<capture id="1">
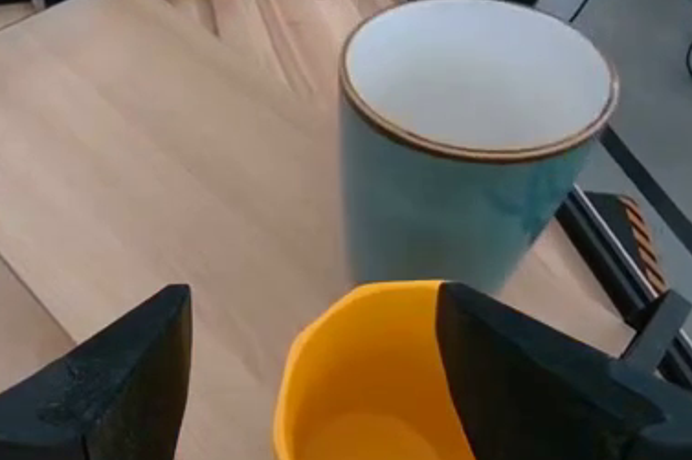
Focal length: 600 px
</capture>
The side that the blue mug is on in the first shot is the right.
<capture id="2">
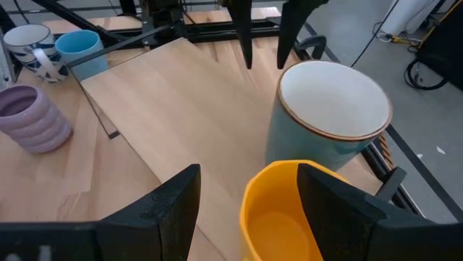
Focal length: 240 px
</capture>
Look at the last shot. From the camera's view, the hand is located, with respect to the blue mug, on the left.
